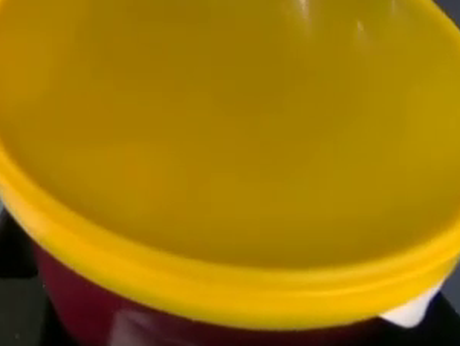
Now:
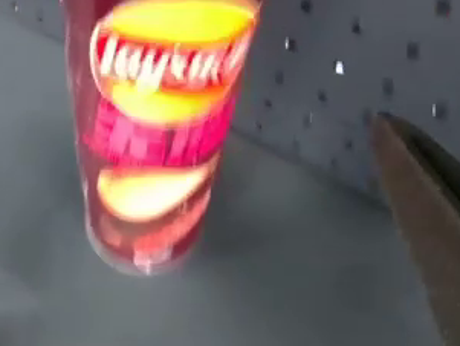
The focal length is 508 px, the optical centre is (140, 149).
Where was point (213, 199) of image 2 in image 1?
out of view
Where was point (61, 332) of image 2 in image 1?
out of view
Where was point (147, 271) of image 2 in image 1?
out of view
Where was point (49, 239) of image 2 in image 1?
out of view
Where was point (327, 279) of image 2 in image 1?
out of view
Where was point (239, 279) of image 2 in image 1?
out of view
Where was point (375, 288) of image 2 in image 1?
out of view
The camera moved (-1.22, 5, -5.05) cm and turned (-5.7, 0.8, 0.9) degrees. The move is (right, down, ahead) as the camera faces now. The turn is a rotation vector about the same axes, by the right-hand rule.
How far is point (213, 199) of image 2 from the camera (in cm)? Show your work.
Same point in image 1: out of view, so can't triangulate
Estimated depth ~ 29.5 cm
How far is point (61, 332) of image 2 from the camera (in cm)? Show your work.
Same point in image 1: out of view, so can't triangulate
Estimated depth ~ 25.4 cm
